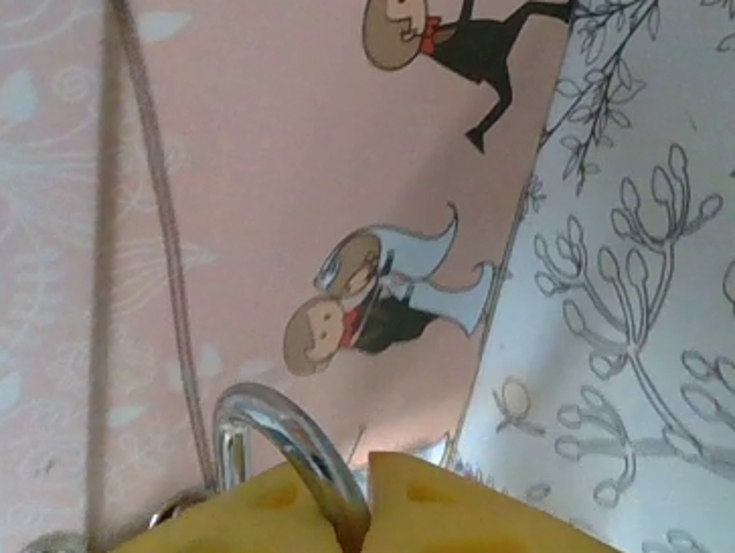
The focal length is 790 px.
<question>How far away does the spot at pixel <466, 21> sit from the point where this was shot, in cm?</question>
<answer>10.7</answer>
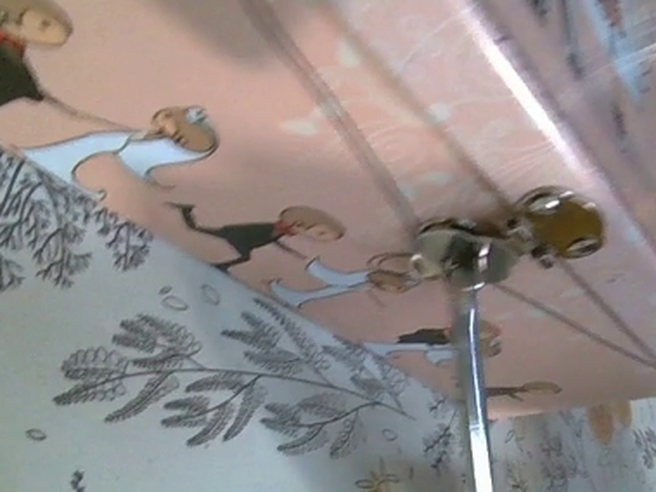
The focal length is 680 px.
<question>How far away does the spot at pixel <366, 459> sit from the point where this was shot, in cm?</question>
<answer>17.7</answer>
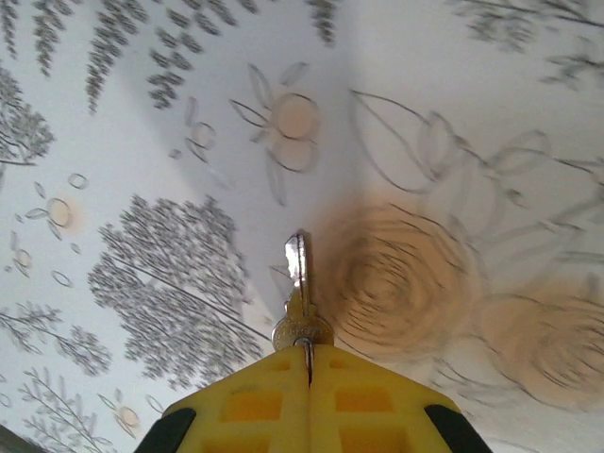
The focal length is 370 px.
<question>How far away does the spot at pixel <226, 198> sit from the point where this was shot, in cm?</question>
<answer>9.4</answer>
